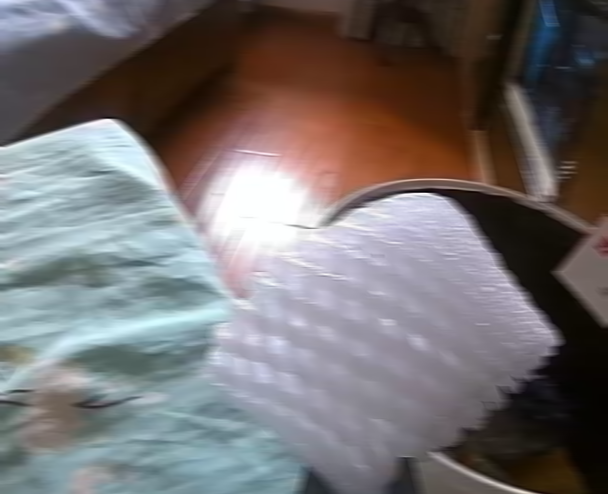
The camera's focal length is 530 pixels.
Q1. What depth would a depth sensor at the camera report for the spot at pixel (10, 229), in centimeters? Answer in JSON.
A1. {"answer_cm": 28.4}

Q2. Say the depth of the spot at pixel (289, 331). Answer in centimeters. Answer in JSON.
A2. {"answer_cm": 10.4}

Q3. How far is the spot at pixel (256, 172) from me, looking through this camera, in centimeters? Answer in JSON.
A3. {"answer_cm": 131.8}

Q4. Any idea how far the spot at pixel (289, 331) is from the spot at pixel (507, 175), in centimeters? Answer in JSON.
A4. {"answer_cm": 97.0}

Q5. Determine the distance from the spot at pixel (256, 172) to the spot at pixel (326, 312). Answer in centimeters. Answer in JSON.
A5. {"answer_cm": 123.6}

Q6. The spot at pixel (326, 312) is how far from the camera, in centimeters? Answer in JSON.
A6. {"answer_cm": 10.5}

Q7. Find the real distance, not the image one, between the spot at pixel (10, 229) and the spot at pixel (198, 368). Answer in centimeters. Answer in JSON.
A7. {"answer_cm": 16.3}

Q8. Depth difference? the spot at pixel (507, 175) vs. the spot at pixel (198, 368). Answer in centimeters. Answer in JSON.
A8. {"answer_cm": 76.2}

